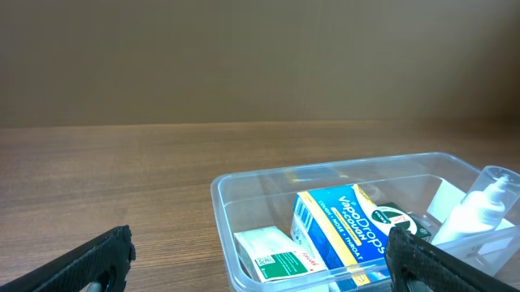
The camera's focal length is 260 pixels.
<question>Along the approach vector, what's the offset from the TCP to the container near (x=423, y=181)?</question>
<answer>227 mm</answer>
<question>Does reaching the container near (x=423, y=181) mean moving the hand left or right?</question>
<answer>right</answer>
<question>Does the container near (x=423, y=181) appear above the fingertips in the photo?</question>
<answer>yes</answer>
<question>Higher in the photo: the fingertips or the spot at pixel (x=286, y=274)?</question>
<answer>the fingertips</answer>
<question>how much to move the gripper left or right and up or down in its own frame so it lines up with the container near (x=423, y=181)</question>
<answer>right: 219 mm, then down: 126 mm</answer>
